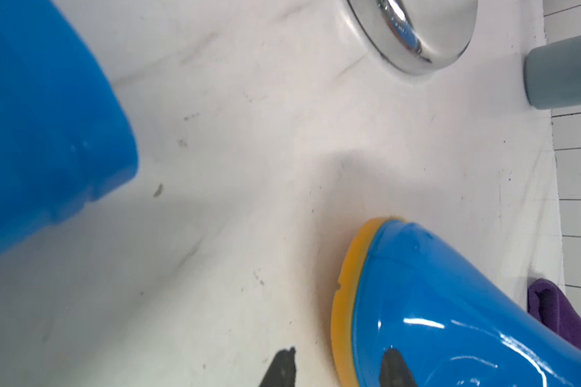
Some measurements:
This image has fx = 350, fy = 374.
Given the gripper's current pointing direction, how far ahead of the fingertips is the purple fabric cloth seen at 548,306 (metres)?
0.217 metres.
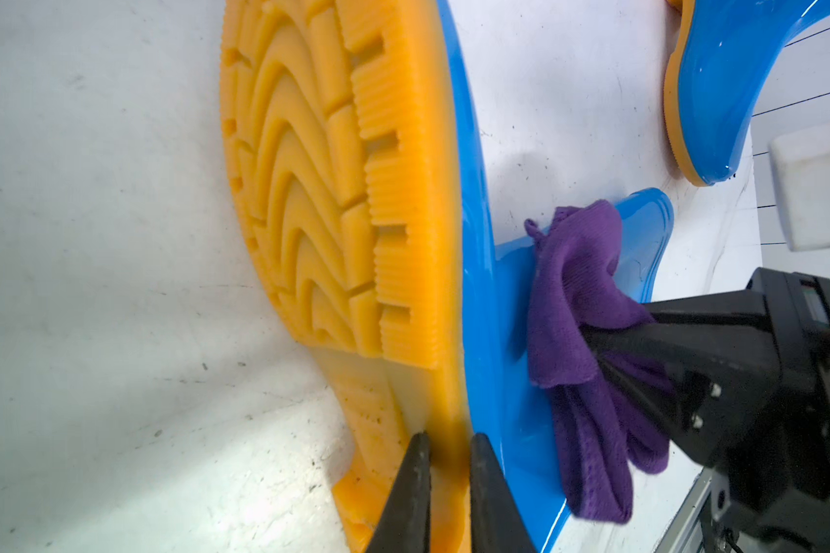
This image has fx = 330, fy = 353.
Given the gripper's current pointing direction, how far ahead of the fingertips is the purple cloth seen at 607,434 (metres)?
0.037 metres.
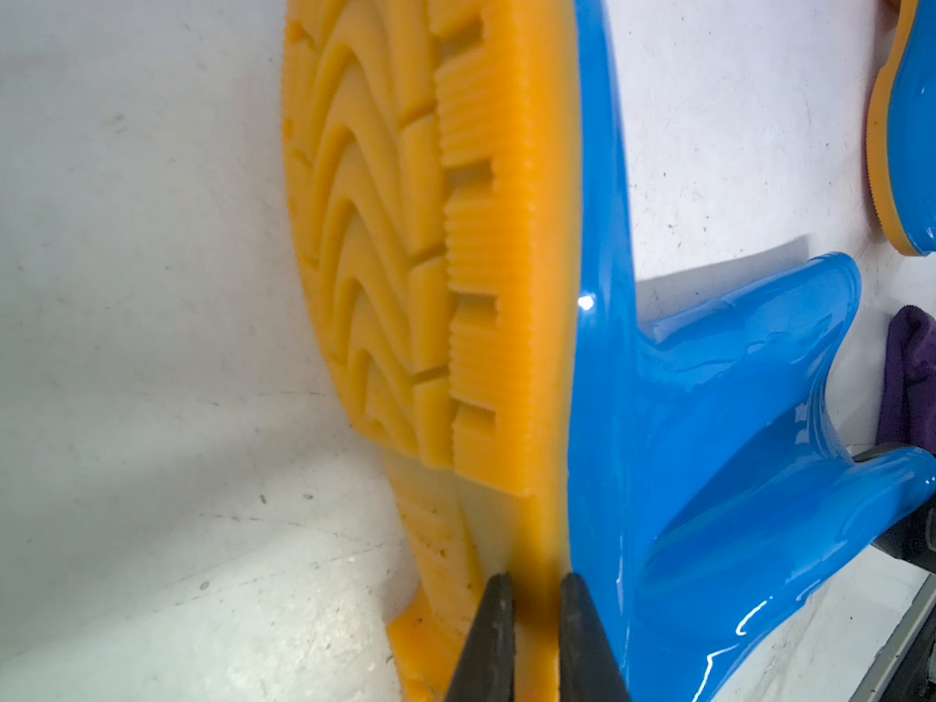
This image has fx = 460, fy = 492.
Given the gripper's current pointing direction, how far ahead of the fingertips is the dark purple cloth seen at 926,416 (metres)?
0.199 metres.
